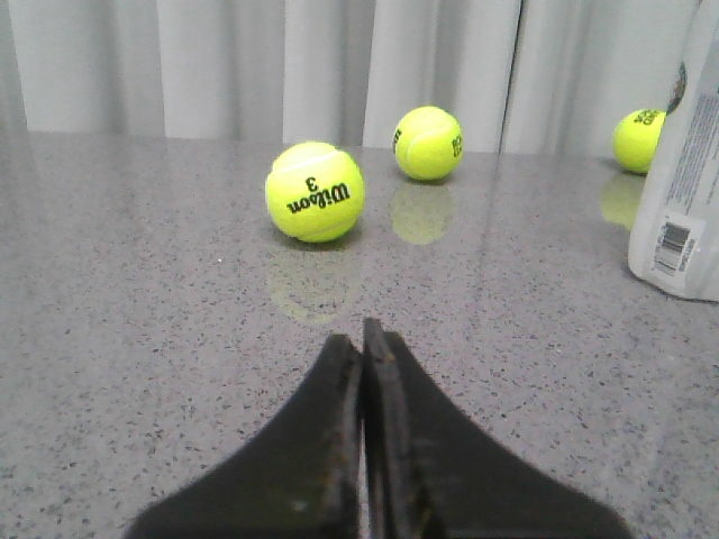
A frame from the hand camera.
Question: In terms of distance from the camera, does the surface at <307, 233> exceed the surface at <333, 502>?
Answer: Yes.

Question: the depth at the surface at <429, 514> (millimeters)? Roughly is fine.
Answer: 61

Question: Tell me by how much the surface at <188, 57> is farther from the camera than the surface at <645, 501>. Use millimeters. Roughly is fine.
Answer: 404

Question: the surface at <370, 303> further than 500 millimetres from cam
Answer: No.

